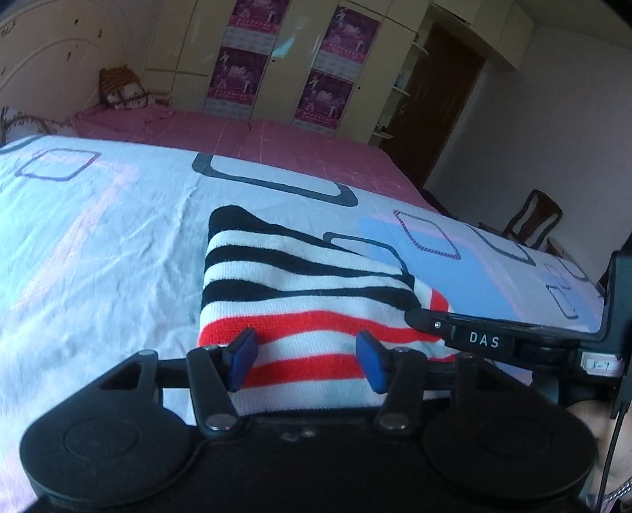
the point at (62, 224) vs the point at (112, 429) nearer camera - the point at (112, 429)
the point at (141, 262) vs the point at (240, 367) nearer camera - the point at (240, 367)
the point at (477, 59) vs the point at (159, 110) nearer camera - the point at (159, 110)
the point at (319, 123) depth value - 231 cm
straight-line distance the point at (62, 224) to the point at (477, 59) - 393 cm
